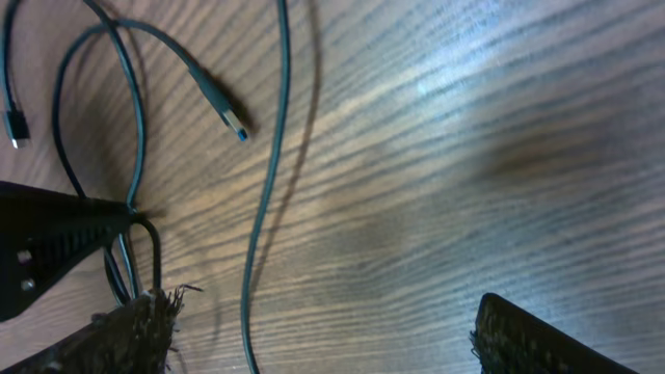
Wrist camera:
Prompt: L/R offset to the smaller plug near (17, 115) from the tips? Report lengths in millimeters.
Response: Left: 253 mm

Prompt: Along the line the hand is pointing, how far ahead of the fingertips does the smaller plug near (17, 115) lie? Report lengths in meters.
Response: 0.195 m

